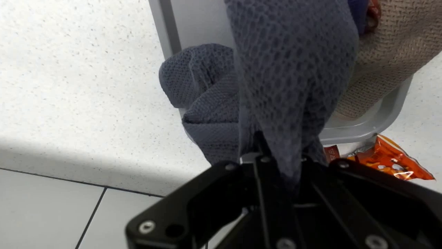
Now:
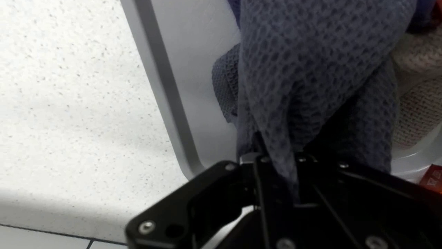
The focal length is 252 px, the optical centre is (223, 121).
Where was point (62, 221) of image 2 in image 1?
[82, 171]
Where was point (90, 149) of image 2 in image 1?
[111, 112]
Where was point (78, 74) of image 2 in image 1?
[106, 51]
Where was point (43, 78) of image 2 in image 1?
[77, 52]
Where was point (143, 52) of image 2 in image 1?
[162, 37]
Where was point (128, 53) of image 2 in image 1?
[148, 36]
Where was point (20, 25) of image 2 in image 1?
[63, 10]
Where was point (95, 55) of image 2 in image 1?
[121, 37]
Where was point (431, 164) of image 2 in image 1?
[374, 133]
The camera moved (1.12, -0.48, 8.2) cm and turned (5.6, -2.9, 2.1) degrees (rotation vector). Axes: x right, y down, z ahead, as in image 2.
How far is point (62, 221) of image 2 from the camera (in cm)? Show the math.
Match in image 1: (82, 171)
Lens distortion: small
Without the rotation = (82, 171) rotated by (-5.6, 2.9, -2.1) degrees = (97, 200)
Shift in x = 97 − 62 = 35 px
Pixels from centre = 97 − 223 = -126 px
Depth = (focal length × move right − pixels from centre × move ahead) / shift = (252 × 1.12 − (-126) × 8.2) / 35 = (282.24 − (-1033.2)) / 35 = 1315.44 / 35 = 37.6 cm
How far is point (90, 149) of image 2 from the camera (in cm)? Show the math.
Match in image 1: (111, 112)
Lens distortion: small
Without the rotation = (111, 112) rotated by (-5.6, 2.9, -2.1) degrees = (126, 140)
Shift in x = 126 − 90 = 36 px
Pixels from centre = 126 − 223 = -97 px
Depth = (focal length × move right − pixels from centre × move ahead) / shift = (252 × 1.12 − (-97) × 8.2) / 36 = (282.24 − (-795.4)) / 36 = 1077.64 / 36 = 29.9 cm
